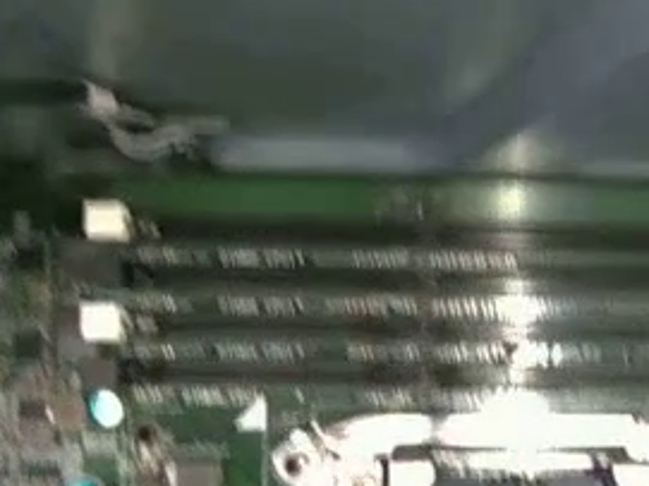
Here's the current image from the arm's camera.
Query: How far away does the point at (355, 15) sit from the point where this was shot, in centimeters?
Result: The depth is 13.1 centimeters.
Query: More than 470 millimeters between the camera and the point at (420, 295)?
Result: no
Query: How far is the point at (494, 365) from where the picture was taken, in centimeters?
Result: Depth: 21.4 centimeters.
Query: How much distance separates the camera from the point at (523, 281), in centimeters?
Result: Looks like 21.7 centimeters.
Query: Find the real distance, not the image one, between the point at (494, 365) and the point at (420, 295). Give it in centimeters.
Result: Looks like 2.2 centimeters.
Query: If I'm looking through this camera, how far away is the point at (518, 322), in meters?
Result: 0.216 meters, roughly.
